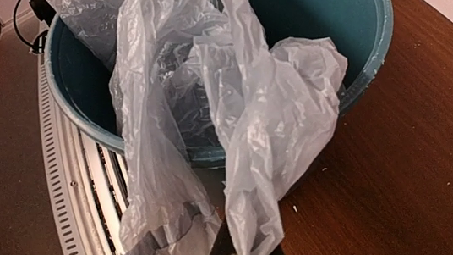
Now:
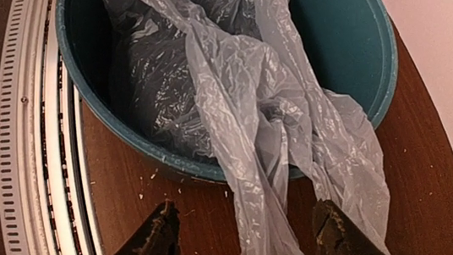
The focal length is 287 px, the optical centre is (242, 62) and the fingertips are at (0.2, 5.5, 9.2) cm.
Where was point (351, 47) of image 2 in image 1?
[343, 3]
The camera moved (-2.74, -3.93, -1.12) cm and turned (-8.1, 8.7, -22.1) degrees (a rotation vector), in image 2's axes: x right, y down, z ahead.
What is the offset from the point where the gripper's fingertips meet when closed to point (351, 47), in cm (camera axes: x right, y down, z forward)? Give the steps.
Same point in image 1: (343, 3)
Lens distortion: small
Without the rotation = (343, 3) rotated by (8.1, -8.7, 22.1) degrees = (321, -2)
Parallax in y = -2 - 47 = -49 px
Pixels from centre = -2 - 62 = -64 px
Depth = (focal length * move down - pixels from centre * move ahead) / parallax = (287 * (-3.93) - (-64) * (-1.12)) / (-49) = (-1127.91 - 71.68) / (-49) = -1199.59 / (-49) = 24.5 cm
Right of the camera: about 9.7 cm
Down from the camera: about -1.3 cm
From the fingertips = (right, down, depth) - fingertips = (9.7, -1.3, 24.5) - (0.2, 5.5, 9.2) = (9.5, -6.8, 15.3) cm
Between the fingers? no
